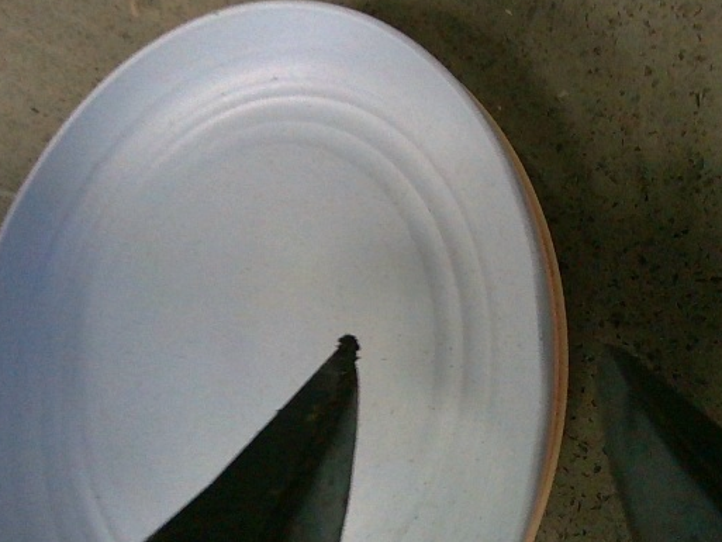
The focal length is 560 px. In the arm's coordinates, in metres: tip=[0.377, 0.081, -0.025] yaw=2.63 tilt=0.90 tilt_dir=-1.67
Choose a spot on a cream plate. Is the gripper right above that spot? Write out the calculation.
Cream plate: pixel (280, 183)
Going straight down, the gripper lands at: (524, 370)
Gap right in the image: about -0.085 m
Gap up in the image: about 0.062 m
Image right, in the arm's axes = (cos(yaw), sin(yaw)) = (cos(2.63), sin(2.63)) = (-0.872, 0.490)
Image up, in the arm's axes = (-sin(yaw), cos(yaw)) = (-0.490, -0.872)
Move = gap right * image right + gap up * image up = -0.085 * (-0.872, 0.490) + 0.062 * (-0.490, -0.872) = (0.044, -0.096) m
Target = tip + move = (0.377, 0.081) + (0.044, -0.096) = (0.421, -0.015) m
Distance to move = sqrt(0.044^2 + (-0.096)^2) = 0.106 m
Lined up (within 0.02 m)? 0.106 >= 0.02, so no
